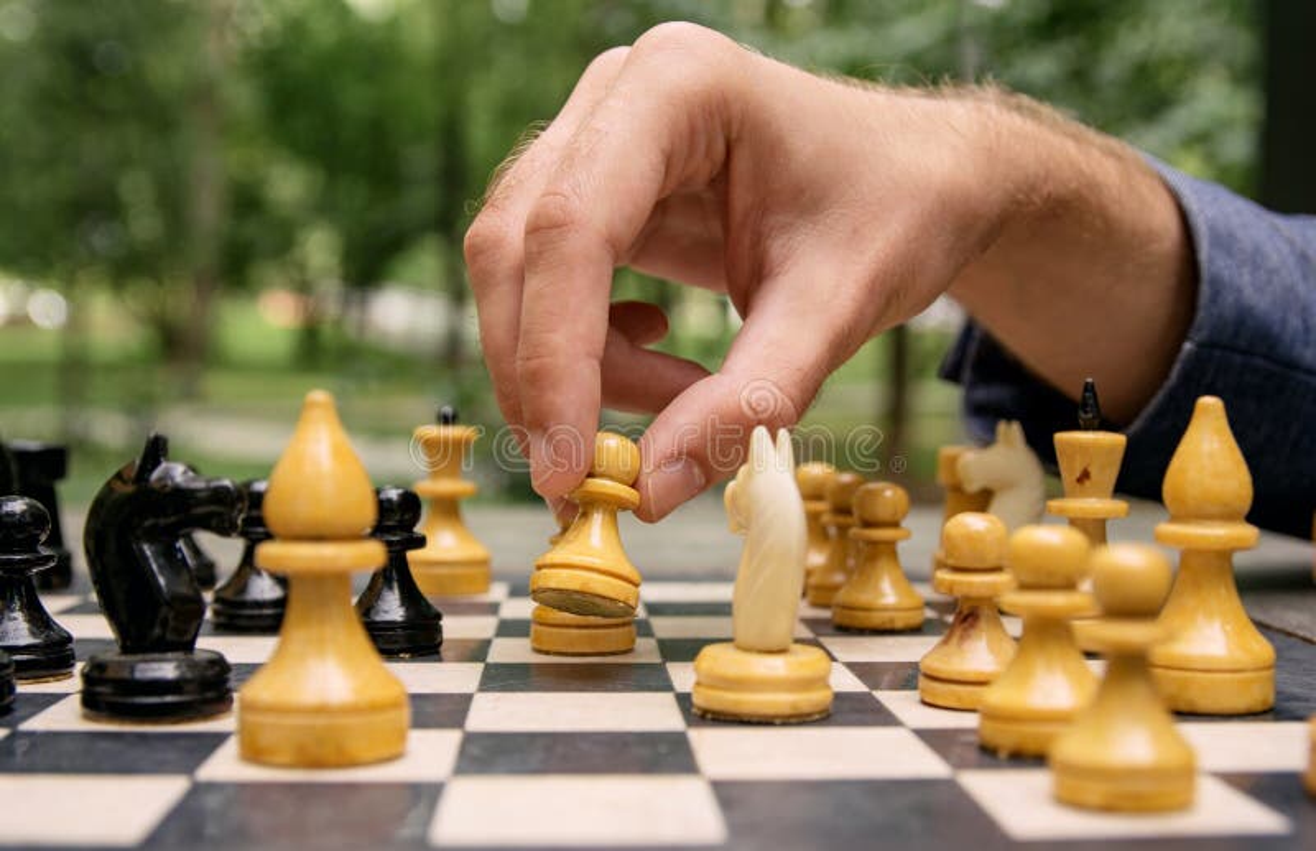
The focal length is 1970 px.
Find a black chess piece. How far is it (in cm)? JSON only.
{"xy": [155, 590], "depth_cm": 40.8}
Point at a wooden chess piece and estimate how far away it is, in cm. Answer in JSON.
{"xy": [319, 614], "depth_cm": 37.4}
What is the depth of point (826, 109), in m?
0.486
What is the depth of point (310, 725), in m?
0.356
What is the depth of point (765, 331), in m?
0.460
